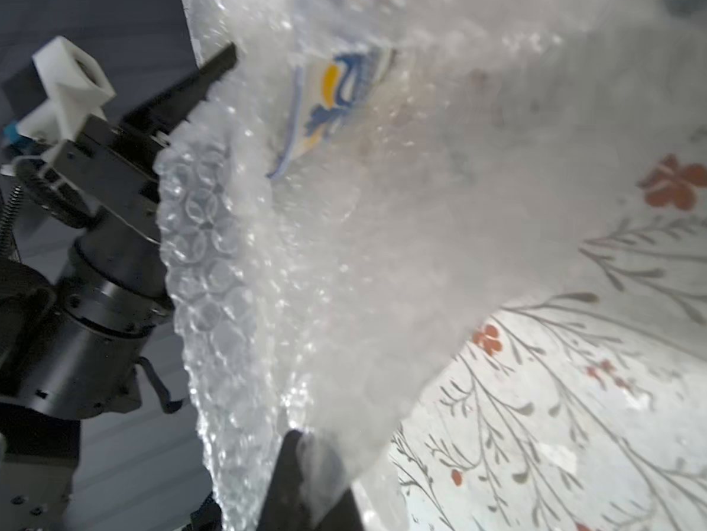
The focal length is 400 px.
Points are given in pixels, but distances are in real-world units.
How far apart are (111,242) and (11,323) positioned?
0.174ft

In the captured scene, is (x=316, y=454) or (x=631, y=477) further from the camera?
(x=631, y=477)

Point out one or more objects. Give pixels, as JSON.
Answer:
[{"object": "bowl", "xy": [335, 106]}]

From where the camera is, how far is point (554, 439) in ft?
0.504

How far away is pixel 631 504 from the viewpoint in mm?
135

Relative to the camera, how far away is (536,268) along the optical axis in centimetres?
13.8

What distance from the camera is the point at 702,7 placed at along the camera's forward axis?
8.4cm

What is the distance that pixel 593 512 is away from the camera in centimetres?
14.8

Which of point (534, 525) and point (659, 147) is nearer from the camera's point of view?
point (659, 147)

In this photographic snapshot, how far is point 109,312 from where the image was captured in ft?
0.594

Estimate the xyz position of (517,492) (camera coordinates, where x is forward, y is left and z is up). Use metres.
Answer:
(0.179, -0.066, -0.085)

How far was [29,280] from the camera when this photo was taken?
6.90 inches

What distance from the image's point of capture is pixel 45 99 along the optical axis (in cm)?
18.5

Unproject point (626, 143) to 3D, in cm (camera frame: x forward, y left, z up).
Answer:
(10.4, -6.7, 2.9)

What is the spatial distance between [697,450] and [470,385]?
0.080 metres

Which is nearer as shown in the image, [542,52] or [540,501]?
[542,52]

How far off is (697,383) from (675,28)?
0.078 m

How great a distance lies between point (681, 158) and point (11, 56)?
0.742 metres
